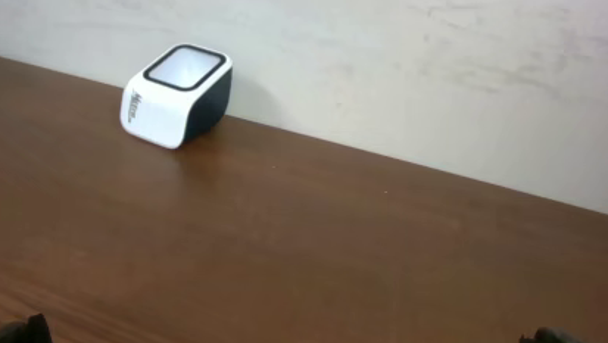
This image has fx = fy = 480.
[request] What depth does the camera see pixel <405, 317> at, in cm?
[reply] 37 cm.
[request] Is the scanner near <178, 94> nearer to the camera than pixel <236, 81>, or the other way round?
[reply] The scanner near <178, 94>.
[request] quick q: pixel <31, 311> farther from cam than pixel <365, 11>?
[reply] No.
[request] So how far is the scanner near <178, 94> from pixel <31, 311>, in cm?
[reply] 29 cm.
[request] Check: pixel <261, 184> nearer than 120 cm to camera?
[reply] Yes.
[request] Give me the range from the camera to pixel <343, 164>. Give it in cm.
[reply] 59 cm.
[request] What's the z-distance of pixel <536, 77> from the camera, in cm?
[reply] 56 cm.
